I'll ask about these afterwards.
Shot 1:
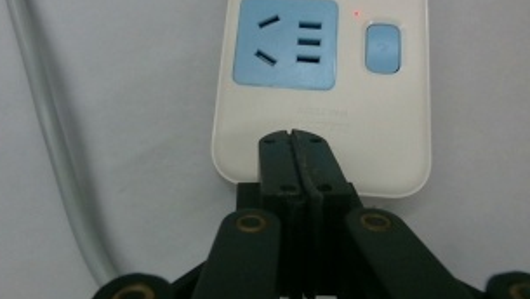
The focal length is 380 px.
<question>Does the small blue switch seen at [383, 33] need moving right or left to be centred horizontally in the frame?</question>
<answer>left</answer>
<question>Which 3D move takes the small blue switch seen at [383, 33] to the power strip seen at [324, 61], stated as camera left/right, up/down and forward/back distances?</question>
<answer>left 2.1 cm; down 1.0 cm; back 0.2 cm</answer>
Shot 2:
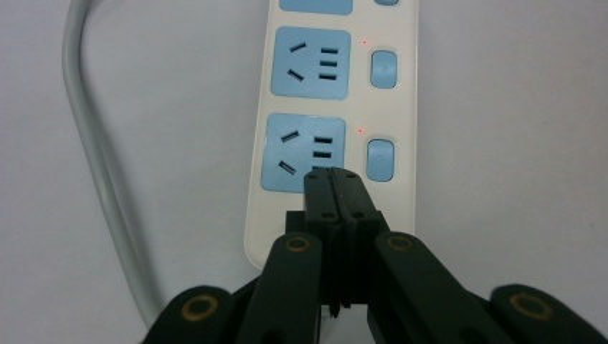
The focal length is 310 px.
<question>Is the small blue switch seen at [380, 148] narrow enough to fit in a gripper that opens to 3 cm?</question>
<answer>yep</answer>
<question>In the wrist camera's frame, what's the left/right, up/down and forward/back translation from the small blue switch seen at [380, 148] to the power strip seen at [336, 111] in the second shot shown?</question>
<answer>left 1.9 cm; up 1.7 cm; forward 0.3 cm</answer>
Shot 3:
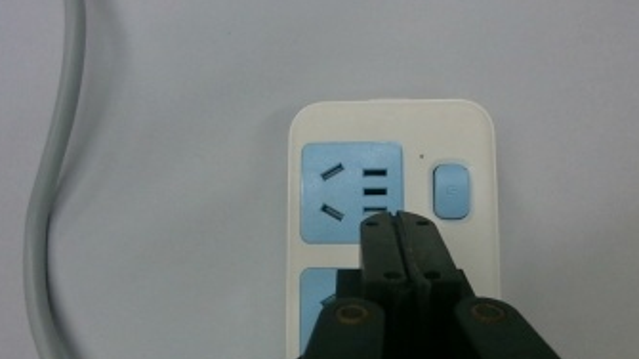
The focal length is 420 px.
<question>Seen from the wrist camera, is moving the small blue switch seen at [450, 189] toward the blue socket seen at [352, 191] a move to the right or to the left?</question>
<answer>left</answer>
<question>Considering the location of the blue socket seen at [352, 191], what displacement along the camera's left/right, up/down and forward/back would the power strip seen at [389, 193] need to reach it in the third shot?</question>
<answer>left 1.3 cm; up 0.1 cm; forward 0.1 cm</answer>
